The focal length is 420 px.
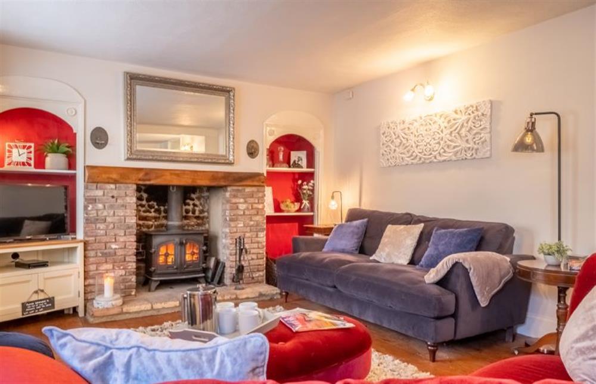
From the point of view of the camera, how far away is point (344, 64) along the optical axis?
4457 mm

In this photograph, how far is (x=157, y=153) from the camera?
4.61m

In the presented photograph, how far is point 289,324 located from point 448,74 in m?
3.11

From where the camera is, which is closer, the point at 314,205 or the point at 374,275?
the point at 374,275

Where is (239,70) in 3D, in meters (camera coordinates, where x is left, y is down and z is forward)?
(0.64, -1.34, 4.68)

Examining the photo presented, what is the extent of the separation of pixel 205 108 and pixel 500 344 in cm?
377

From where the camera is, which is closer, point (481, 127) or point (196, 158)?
point (481, 127)

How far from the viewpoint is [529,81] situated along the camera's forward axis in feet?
11.3

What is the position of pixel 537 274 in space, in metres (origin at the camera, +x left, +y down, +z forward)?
(-1.51, 0.52, 2.67)

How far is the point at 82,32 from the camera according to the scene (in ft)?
11.6

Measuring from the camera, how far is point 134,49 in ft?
13.1

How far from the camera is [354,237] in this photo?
176 inches

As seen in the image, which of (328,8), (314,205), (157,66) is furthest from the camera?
(314,205)

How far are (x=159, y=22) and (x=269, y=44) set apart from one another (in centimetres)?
98

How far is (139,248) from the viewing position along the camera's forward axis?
4.90 metres

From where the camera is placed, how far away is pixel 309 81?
5.16 m

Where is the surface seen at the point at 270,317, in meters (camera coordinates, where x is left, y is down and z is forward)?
(0.14, 0.65, 2.18)

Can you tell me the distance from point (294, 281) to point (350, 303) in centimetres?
90

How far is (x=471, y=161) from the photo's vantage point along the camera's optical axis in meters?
3.92

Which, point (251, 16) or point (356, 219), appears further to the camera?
point (356, 219)

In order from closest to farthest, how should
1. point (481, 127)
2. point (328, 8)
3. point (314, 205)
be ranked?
point (328, 8)
point (481, 127)
point (314, 205)

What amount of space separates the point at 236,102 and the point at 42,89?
2.00 meters

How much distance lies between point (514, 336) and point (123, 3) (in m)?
3.84
